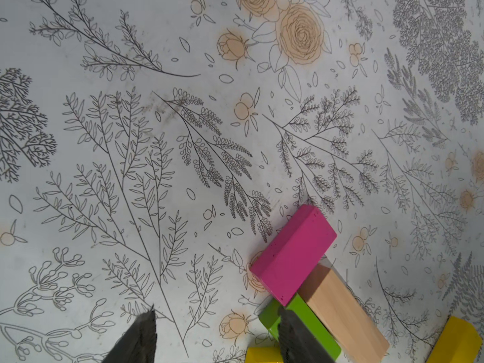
how far left right up down to get on the short green painted block at (270,320)
[A] left 4.0 cm, down 5.3 cm [B] right 4.0 cm, up 5.3 cm [C] right 4.0 cm, down 5.3 cm [D] left 4.0 cm, up 5.3 cm
[C]
Looking at the image, how far left or right of the fingertips is the pink block at (288,260)?
[A] left 5.1 cm [B] right 5.1 cm
[B]
For the tan wood block at (324,293), what's the left/right correction for the gripper?
[A] right 8.0 cm [B] left 8.0 cm
[A]
